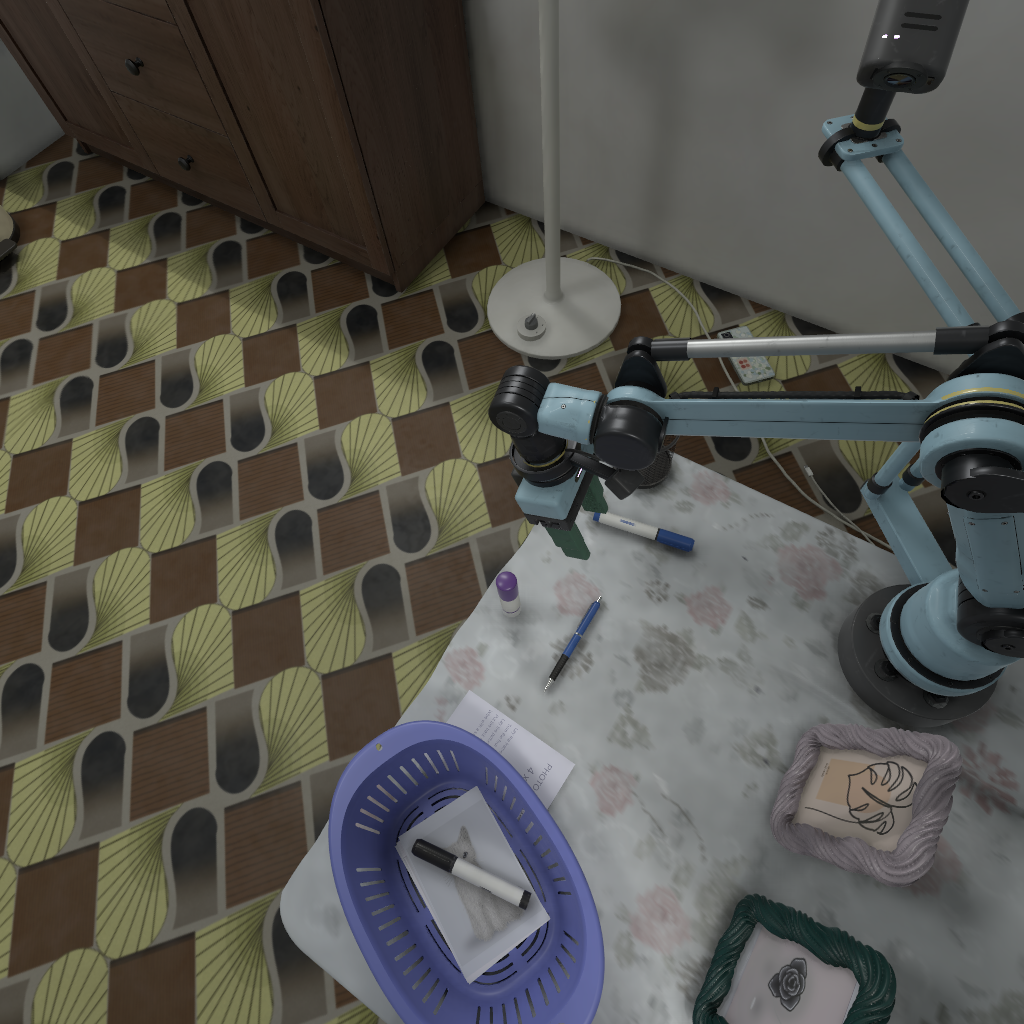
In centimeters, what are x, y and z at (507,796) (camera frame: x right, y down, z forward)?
(-0.5, 30.6, 72.8)

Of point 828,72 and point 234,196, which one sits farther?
point 234,196

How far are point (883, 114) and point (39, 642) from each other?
63.13 inches

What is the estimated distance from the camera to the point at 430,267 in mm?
1761

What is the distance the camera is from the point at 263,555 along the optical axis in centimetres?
140.4

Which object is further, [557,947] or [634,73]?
[634,73]

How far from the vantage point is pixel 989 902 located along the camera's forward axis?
695mm

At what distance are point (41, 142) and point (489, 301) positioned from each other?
159.2cm

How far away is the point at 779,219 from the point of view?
143.1 cm

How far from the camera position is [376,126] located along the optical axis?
138.6cm

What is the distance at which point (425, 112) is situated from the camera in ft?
4.899

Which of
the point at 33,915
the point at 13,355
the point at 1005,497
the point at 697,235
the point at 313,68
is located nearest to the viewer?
the point at 1005,497

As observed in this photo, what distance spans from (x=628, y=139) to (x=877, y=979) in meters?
1.512

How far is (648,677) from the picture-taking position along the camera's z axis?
822 millimetres

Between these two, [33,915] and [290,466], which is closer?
[33,915]

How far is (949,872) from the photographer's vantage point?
71.0cm

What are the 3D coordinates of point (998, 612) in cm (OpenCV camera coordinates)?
(42.3, 8.7, 58.9)

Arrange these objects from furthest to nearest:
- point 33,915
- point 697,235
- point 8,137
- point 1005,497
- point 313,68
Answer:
point 8,137 → point 697,235 → point 313,68 → point 33,915 → point 1005,497

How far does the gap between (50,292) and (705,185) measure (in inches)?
66.60

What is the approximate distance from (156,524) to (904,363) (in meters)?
1.685

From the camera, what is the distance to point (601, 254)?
1.742 metres

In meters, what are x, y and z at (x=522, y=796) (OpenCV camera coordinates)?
(0.011, 0.287, 0.683)

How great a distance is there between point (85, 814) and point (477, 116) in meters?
1.702
